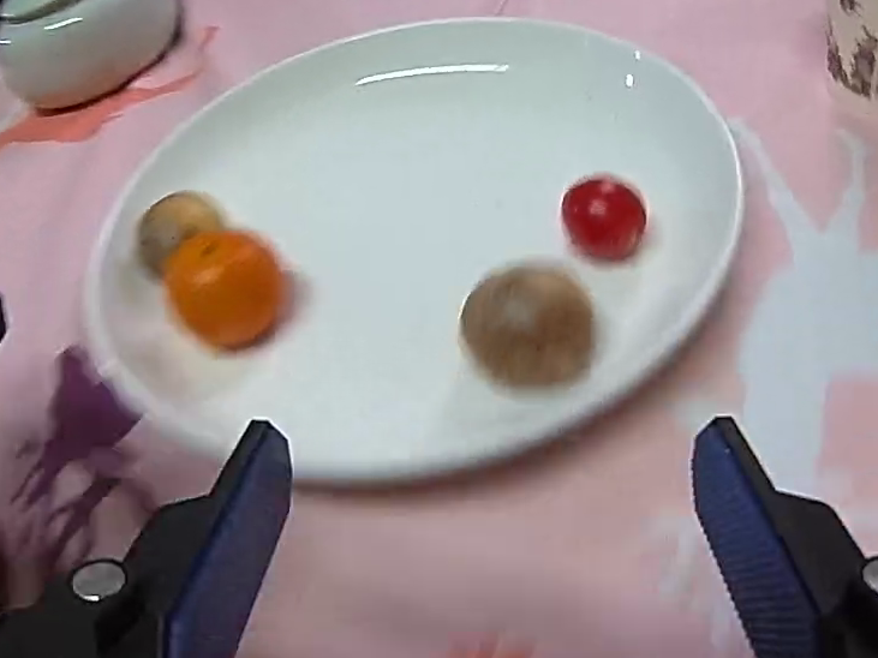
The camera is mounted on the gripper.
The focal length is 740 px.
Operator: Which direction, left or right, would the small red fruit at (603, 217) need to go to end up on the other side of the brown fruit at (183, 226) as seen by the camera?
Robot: Left.
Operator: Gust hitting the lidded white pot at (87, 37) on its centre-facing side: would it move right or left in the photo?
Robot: Left.
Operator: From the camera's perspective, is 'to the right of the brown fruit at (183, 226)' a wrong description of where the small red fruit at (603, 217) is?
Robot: No.
